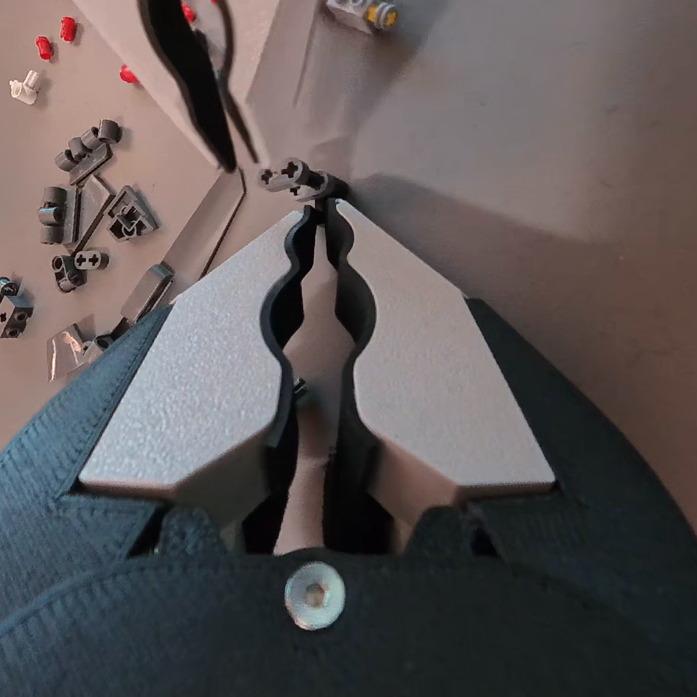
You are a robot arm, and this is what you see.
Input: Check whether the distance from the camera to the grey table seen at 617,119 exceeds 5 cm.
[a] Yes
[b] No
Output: a
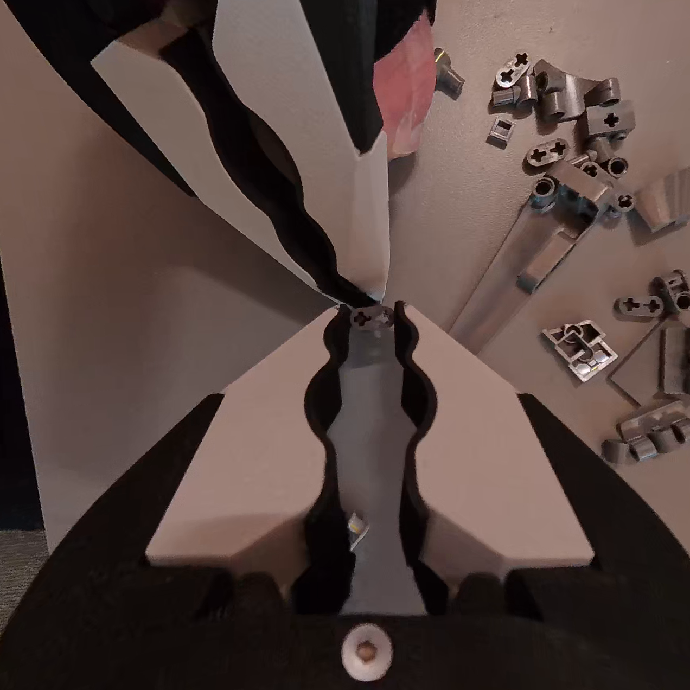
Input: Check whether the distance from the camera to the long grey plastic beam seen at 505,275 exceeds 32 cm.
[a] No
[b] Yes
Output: a
